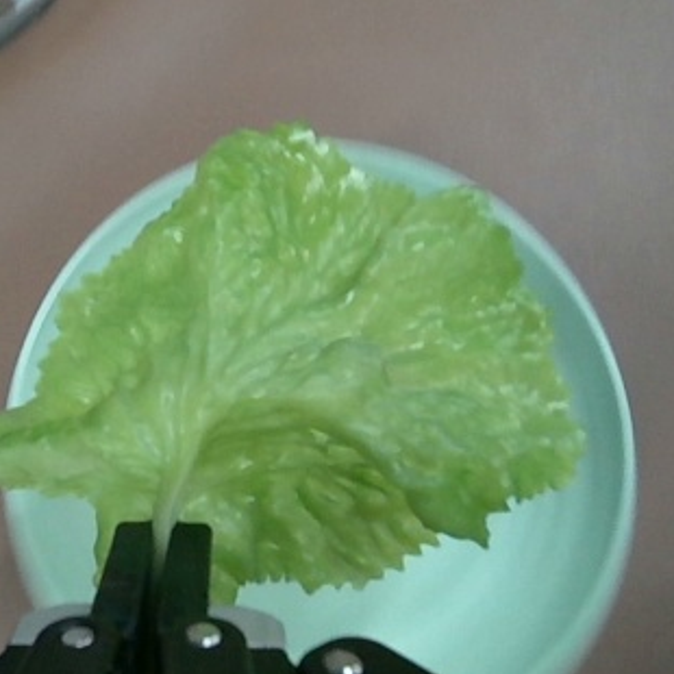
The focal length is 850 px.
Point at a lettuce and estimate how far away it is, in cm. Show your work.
Pixel: (309, 372)
Edge pixels: (138, 238), (437, 537)
Span in the image = sqrt((437 - 138)^2 + (537 - 238)^2) = 423 px
Physical span ≈ 9.5 cm
Distance = focal length * physical span / span in the image = 850 * 9.5 / 423 = 19.1 cm
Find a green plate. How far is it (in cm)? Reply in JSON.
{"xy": [503, 618], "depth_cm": 25.6}
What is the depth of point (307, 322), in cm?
18.4
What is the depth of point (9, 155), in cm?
33.0
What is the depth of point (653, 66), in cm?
32.9
